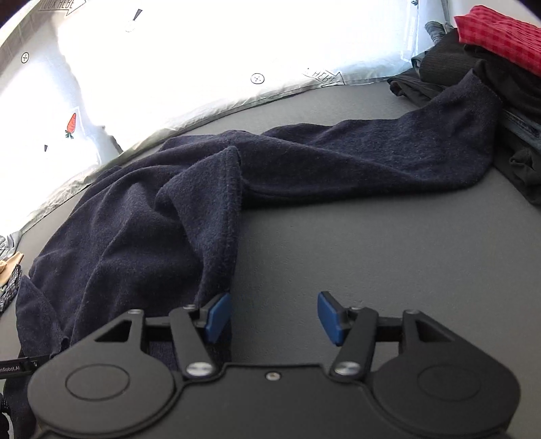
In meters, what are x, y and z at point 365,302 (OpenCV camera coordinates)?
(0.067, 0.052, 0.177)

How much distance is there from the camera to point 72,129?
1.346ft

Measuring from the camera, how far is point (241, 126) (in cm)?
43.2

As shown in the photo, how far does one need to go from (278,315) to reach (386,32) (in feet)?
1.912

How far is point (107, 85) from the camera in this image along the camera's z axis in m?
0.369

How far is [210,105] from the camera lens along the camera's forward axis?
0.485 metres

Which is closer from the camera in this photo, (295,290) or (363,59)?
(295,290)

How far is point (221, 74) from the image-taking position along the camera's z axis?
17.45 inches

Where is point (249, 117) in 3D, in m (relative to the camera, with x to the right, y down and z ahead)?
(-0.051, -0.225, 0.450)

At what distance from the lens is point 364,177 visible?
0.232 meters

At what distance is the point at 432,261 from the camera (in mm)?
179

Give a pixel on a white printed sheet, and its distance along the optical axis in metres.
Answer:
[202,68], 0.416 metres

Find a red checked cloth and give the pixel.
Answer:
[500,30]

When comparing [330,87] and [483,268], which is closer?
[483,268]

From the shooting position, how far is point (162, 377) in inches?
1.95

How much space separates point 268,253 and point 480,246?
0.200m

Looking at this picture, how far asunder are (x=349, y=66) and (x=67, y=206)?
773mm

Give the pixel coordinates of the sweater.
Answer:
(142, 216)

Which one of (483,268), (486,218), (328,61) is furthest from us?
(328,61)

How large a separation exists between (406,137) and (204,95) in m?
0.413
